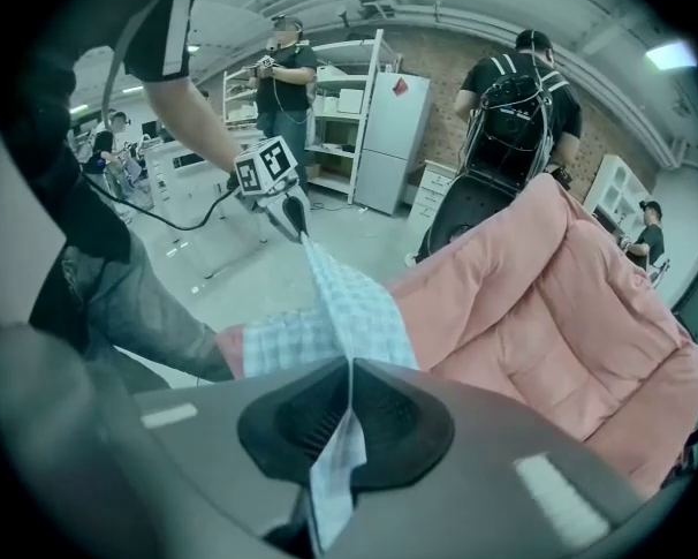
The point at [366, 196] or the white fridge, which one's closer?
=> white fridge
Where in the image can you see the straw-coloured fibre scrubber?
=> straw-coloured fibre scrubber not visible
